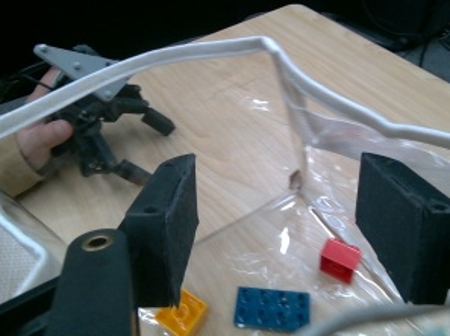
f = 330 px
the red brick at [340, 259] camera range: 11.0 inches
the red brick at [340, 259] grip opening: 1.2 inches
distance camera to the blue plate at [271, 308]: 10.9 inches
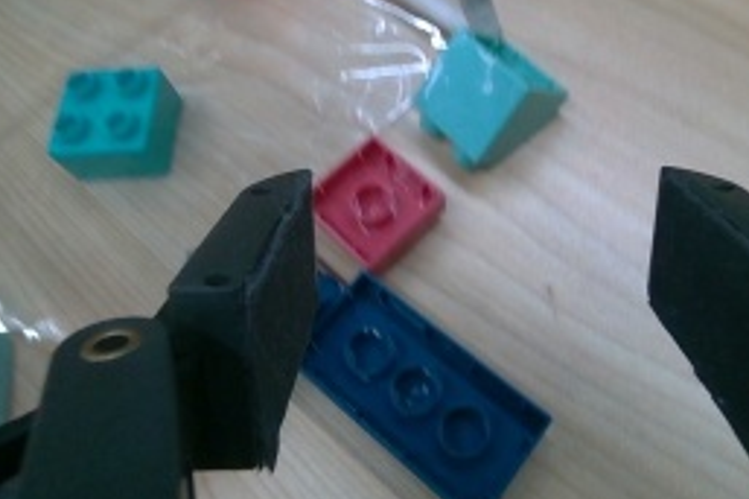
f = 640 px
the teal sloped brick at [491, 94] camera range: 7.4 inches
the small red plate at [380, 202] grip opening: 1.3 inches
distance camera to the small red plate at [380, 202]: 7.5 inches
